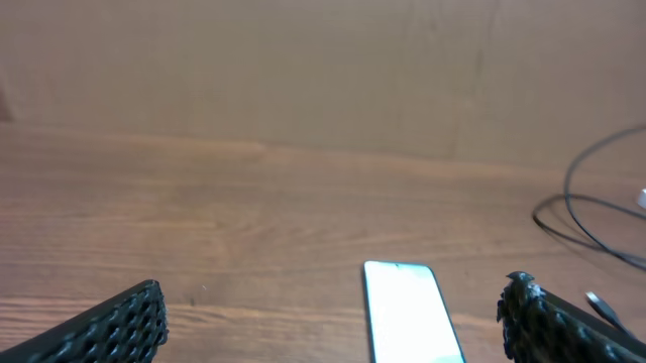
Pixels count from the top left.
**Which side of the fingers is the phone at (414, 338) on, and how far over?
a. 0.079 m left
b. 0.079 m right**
b.

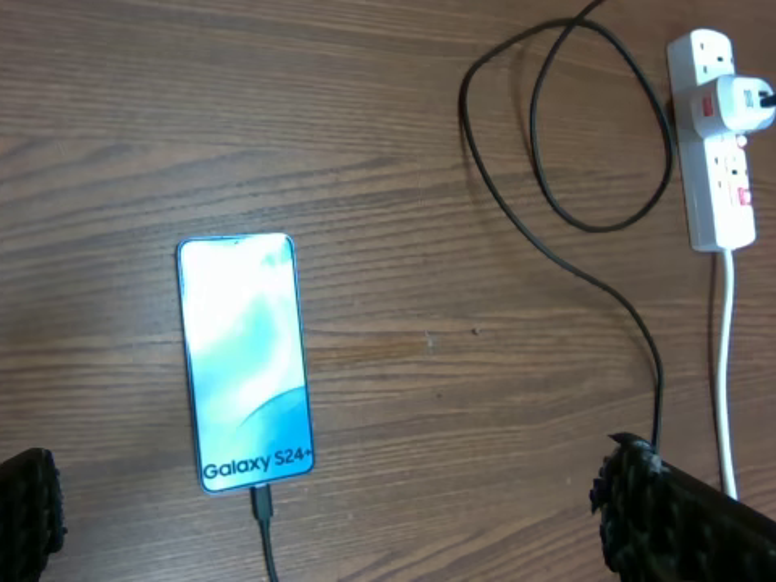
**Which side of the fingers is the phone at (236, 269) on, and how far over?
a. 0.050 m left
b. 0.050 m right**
a.

